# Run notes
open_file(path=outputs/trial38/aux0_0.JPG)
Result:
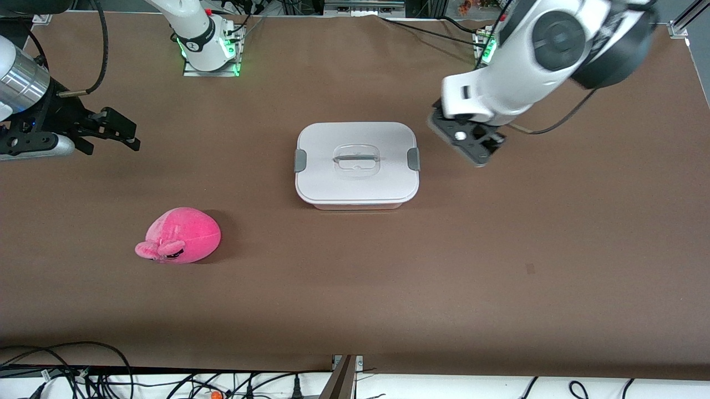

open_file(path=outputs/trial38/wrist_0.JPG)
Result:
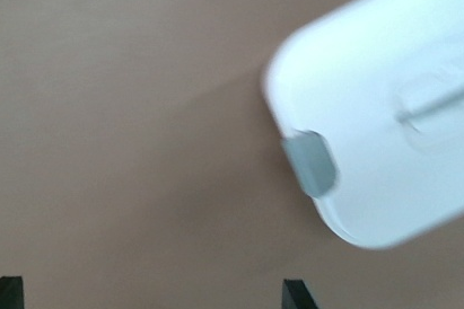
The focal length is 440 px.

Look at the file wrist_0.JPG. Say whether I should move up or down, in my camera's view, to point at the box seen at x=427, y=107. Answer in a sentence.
To line up on the box seen at x=427, y=107, the camera view shows the gripper should go up.

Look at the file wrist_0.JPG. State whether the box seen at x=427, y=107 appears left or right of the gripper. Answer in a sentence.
With respect to the fingers, the box seen at x=427, y=107 is located on the right.

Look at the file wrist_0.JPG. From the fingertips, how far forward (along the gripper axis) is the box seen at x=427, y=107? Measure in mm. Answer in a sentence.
Along the tool axis, the box seen at x=427, y=107 sits beyond the tool tip by 271 millimetres.

